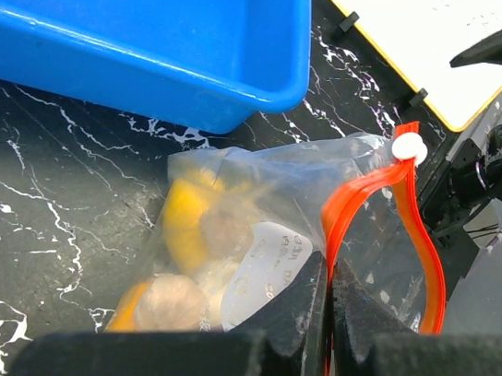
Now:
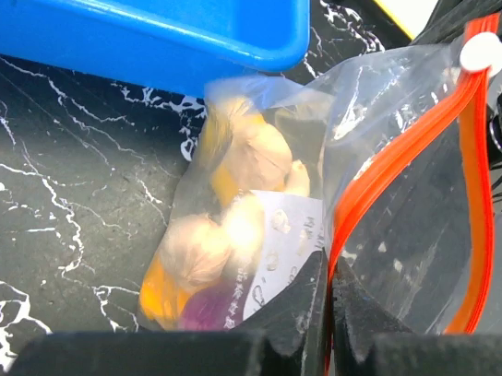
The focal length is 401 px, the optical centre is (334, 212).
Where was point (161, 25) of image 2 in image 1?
[172, 68]
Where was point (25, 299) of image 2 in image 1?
[22, 319]
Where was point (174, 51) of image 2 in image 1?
[182, 89]
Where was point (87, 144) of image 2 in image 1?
[92, 170]
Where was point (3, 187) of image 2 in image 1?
[9, 209]
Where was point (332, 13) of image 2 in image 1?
[331, 53]
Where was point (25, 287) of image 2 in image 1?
[23, 307]
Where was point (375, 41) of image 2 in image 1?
[370, 80]
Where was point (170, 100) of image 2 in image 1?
[173, 131]
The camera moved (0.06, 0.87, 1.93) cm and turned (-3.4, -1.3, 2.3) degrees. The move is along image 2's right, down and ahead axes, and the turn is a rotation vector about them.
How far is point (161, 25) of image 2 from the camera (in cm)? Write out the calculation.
Same point in image 1: (172, 68)
Lens distortion: small
Corrected for the turn = (172, 68) rotated by (3.4, 1.3, -2.3) degrees = (173, 49)
Parallax in y = 49 - 25 = 24 px
Pixels from centre = 49 - 212 = -163 px
Depth = (focal length · move down - pixels from centre · move ahead) / parallax = (401 · 0.87 - (-163) · 1.93) / 24 = (348.87 - (-314.59)) / 24 = 663.46 / 24 = 27.6 cm
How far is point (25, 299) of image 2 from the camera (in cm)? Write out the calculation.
Same point in image 1: (22, 319)
Lens distortion: too large to triangulate
Estimated depth ≈ 29.4 cm
